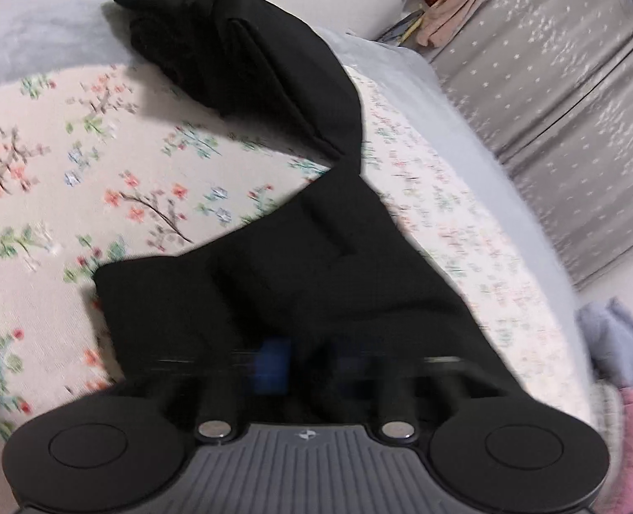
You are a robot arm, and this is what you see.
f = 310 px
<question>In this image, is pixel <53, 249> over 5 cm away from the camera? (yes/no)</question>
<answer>Yes</answer>
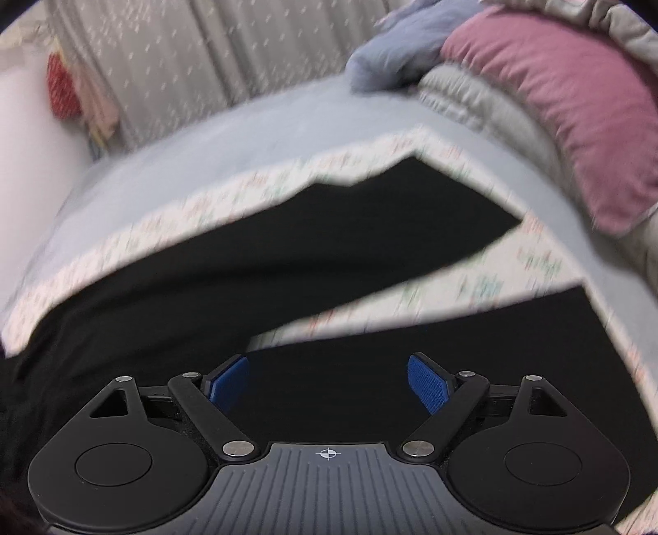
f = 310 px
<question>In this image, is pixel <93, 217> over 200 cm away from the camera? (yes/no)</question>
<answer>No</answer>
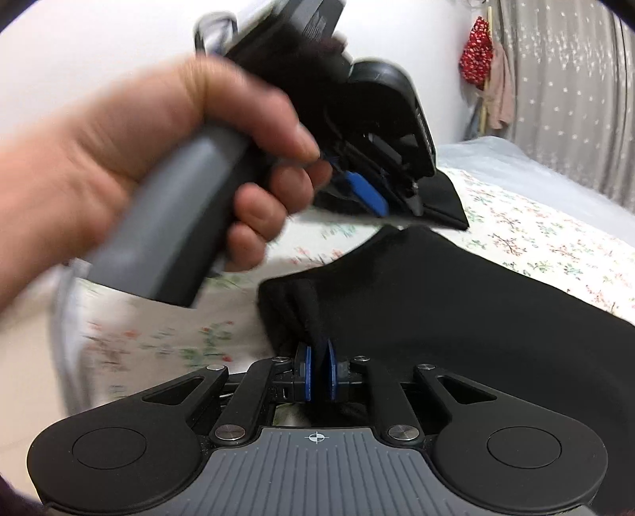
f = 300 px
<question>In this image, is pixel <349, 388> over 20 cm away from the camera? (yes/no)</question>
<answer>No</answer>
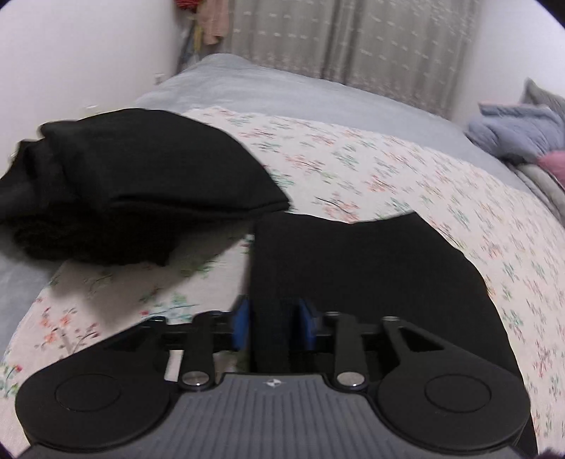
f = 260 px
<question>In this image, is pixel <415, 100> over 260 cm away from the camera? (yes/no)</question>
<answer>No</answer>
